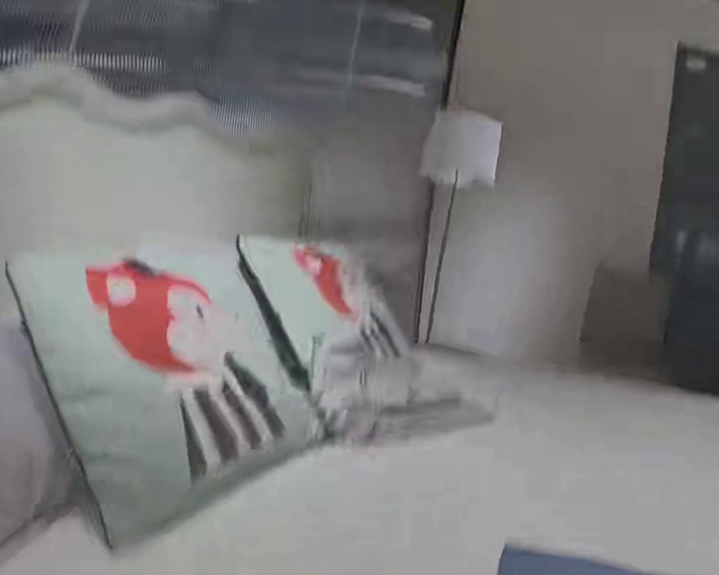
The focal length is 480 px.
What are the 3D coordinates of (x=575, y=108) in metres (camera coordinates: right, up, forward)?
(1.206, 1.139, 2.644)

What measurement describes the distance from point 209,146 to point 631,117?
7.876ft

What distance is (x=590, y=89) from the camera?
260.1 cm

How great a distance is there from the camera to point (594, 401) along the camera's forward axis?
3.435 ft

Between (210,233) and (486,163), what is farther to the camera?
(486,163)

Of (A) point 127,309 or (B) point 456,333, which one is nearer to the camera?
(A) point 127,309

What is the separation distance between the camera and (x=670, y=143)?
2406mm

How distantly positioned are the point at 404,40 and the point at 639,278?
5.456 ft

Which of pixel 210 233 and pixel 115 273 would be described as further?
pixel 210 233

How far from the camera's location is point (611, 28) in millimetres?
2526

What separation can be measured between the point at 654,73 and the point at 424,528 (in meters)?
2.986

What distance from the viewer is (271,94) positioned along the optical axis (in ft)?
5.015

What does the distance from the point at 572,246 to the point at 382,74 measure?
1.472 metres

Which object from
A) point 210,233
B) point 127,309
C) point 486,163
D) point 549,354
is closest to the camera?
point 127,309

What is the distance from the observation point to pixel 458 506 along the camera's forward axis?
0.586m

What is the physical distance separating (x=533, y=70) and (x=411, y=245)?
134.2 cm

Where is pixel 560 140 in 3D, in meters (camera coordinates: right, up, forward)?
(1.131, 0.931, 2.690)

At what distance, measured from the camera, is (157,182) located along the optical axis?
1089 mm

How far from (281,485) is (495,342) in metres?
2.452

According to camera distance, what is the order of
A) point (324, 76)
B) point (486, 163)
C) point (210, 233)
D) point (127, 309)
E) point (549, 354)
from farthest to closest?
point (549, 354) → point (486, 163) → point (324, 76) → point (210, 233) → point (127, 309)

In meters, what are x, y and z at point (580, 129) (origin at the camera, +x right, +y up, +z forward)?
(1.239, 1.001, 2.636)

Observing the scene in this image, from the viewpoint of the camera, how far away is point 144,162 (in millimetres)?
1057

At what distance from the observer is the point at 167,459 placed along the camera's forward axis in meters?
0.555
